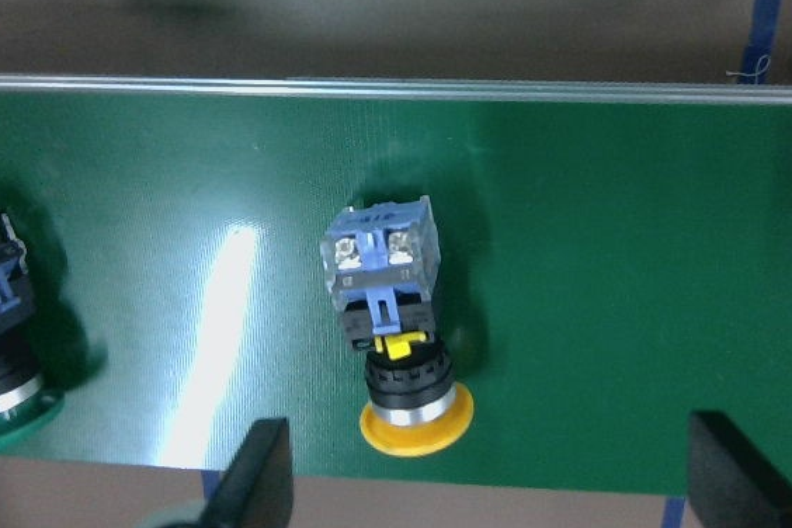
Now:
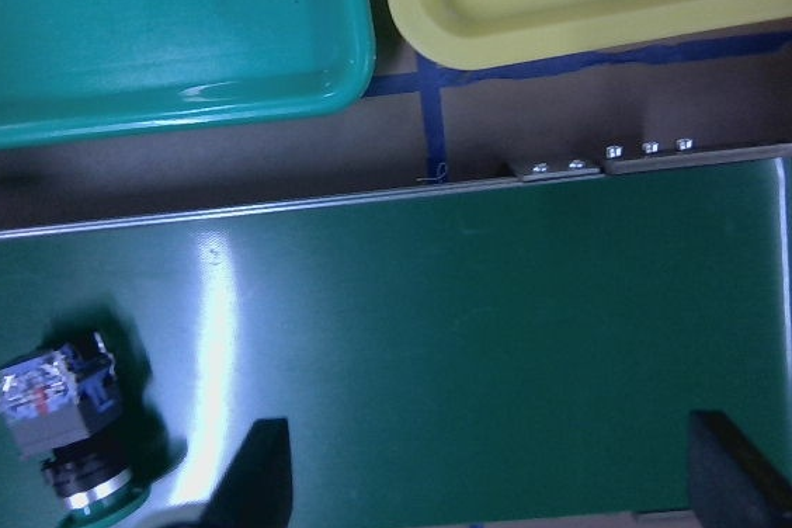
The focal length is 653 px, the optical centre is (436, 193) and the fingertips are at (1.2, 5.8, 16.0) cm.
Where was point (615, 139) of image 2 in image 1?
out of view
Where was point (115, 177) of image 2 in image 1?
[341, 23]
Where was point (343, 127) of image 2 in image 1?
out of view
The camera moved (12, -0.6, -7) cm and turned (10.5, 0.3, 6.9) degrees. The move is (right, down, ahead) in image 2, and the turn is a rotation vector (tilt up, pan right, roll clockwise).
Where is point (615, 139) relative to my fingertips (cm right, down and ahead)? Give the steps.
In image 1: out of view, so can't triangulate
Depth by eye ~ 32.8 cm
Right of the camera = (x - centre x) * depth / focal length = (615 - 436) * 32.8 / 653 = 9.0 cm
Down from the camera = (y - centre y) * depth / focal length = (139 - 193) * 32.8 / 653 = -2.7 cm
Offset = (right, down, depth) - fingertips = (9.0, -2.7, 32.8) - (1.2, 5.8, 16.0) = (7.8, -8.5, 16.8) cm
Between the fingers? no
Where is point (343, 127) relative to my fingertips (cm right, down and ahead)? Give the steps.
In image 1: out of view, so can't triangulate
Depth by eye ~ 33.3 cm
Right of the camera = (x - centre x) * depth / focal length = (343 - 436) * 33.3 / 653 = -4.7 cm
Down from the camera = (y - centre y) * depth / focal length = (127 - 193) * 33.3 / 653 = -3.4 cm
Offset = (right, down, depth) - fingertips = (-4.7, -3.4, 33.3) - (1.2, 5.8, 16.0) = (-5.9, -9.2, 17.3) cm
Between the fingers? no
